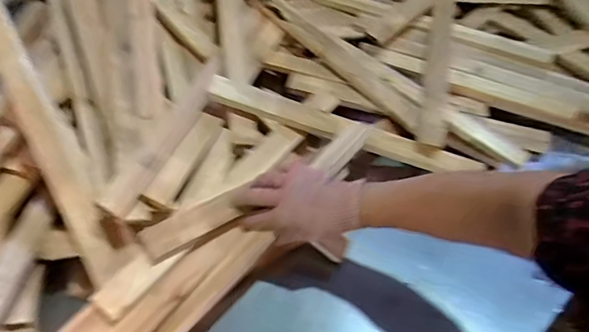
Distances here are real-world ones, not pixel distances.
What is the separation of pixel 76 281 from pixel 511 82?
0.88 m

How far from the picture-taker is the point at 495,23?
106.3 cm

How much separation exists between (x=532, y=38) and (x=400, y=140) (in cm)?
46.4

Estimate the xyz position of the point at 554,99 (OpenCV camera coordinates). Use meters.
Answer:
(0.499, -0.128, 0.888)

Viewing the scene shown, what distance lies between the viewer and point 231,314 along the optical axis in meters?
0.69

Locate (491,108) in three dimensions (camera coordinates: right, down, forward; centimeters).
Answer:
(38.3, -11.2, 90.0)

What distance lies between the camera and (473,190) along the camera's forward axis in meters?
0.49

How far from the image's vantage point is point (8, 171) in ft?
2.55

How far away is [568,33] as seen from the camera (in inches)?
39.98

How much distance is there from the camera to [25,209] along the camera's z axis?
77.1 cm

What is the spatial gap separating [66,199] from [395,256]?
520mm

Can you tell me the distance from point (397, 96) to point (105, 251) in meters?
0.57

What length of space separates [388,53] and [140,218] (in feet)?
1.95

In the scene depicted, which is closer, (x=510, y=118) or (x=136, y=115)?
(x=136, y=115)

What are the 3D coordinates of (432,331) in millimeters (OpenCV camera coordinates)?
(206, 246, 688)

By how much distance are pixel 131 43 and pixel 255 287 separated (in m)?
0.46

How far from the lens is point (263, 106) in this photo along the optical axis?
0.76m

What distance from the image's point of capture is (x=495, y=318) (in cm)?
69.1

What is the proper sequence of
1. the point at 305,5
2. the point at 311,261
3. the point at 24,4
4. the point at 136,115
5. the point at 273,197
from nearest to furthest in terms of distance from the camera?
1. the point at 273,197
2. the point at 136,115
3. the point at 311,261
4. the point at 305,5
5. the point at 24,4

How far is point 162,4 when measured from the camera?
888 mm

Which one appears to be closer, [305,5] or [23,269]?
[23,269]

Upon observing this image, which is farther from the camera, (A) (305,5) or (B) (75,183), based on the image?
(A) (305,5)

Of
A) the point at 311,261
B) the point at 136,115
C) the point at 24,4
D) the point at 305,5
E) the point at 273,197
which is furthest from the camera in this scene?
the point at 24,4
